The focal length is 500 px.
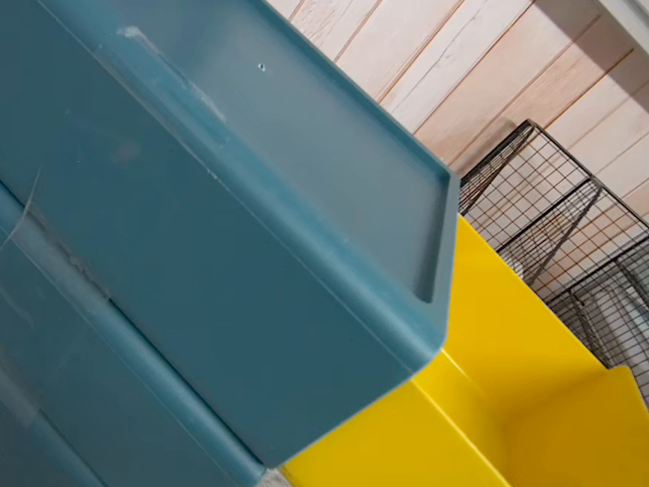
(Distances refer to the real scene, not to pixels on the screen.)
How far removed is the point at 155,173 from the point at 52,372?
3.77 inches

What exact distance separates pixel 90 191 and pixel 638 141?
2.460 ft

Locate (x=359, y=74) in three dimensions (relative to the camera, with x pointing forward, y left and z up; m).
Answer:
(0.585, -0.030, 0.170)

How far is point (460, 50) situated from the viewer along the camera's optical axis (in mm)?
605

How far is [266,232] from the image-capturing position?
139 millimetres

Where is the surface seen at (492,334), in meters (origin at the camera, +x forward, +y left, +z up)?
(0.321, -0.088, -0.049)

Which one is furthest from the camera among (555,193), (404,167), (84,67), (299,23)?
(555,193)

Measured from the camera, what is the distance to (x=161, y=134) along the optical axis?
0.137 m

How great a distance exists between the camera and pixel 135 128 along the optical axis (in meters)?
0.138

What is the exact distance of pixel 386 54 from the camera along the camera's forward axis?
1.905ft

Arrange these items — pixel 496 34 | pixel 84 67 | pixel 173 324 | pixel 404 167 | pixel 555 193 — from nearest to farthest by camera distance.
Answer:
pixel 84 67 → pixel 173 324 → pixel 404 167 → pixel 496 34 → pixel 555 193

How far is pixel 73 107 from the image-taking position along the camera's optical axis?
0.140 m

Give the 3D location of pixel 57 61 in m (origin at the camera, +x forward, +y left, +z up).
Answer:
(0.137, 0.079, 0.052)

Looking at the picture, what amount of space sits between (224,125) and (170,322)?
0.200 ft

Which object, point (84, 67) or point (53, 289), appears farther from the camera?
point (53, 289)

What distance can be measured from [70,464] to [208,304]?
0.358 ft

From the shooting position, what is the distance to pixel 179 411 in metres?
0.165

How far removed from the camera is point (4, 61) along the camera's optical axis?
14.1 centimetres

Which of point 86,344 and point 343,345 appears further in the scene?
point 86,344

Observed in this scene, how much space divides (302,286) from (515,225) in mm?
626

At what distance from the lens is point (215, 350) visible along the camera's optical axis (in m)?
0.155

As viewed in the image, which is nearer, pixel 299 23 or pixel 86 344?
pixel 86 344

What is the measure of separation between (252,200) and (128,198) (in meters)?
0.040
